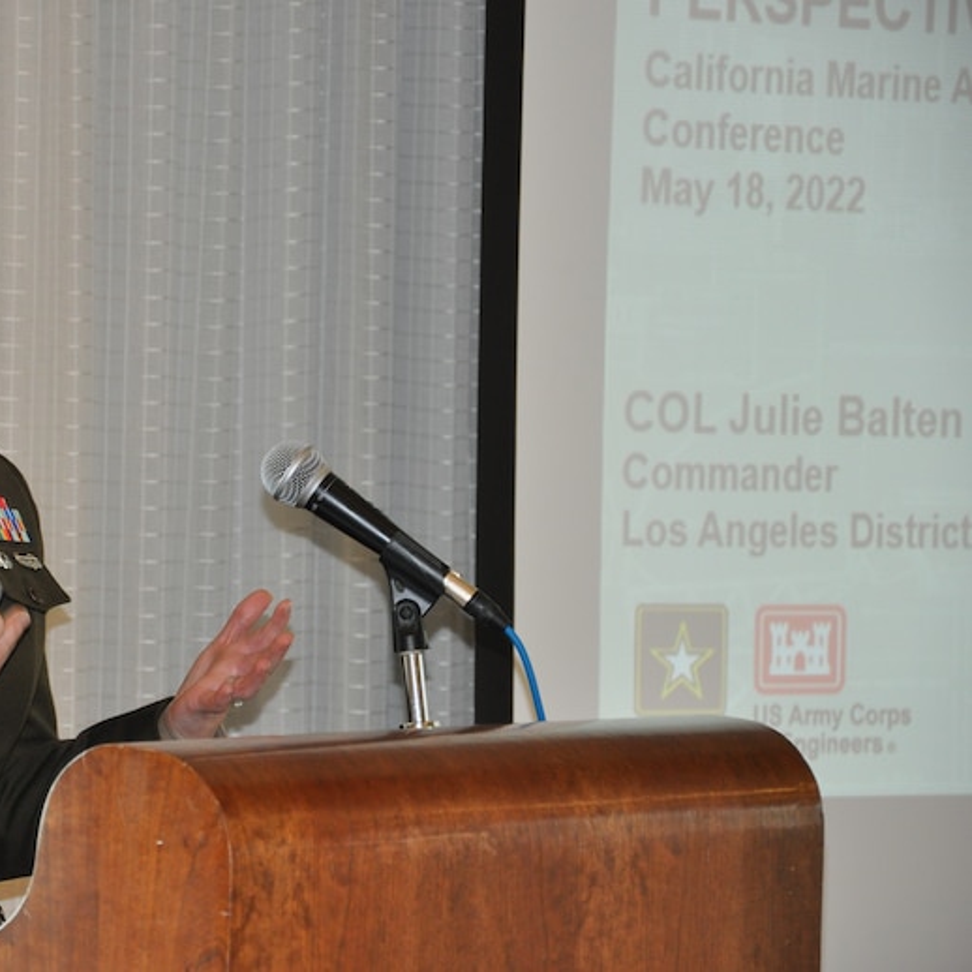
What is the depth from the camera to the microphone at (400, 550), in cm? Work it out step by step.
Edges: (262, 460), (511, 619)
Actual span across the line of sight ≈ 20.2 cm
Span in the image = √((511 − 262)² + (619 − 460)²) = 295 px
Focal length ≈ 4930 px
Distance from the camera = focal length × actual span / span in the image = 4930 × 20.2 / 295 = 337.6 cm
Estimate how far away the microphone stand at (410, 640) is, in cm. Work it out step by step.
Edges: (397, 573), (412, 730)
Actual span across the line of sight ≈ 10.7 cm
Span in the image = √((412 − 397)² + (730 − 573)²) = 158 px
Distance from the camera = focal length × actual span / span in the image = 4930 × 10.7 / 158 = 333.9 cm
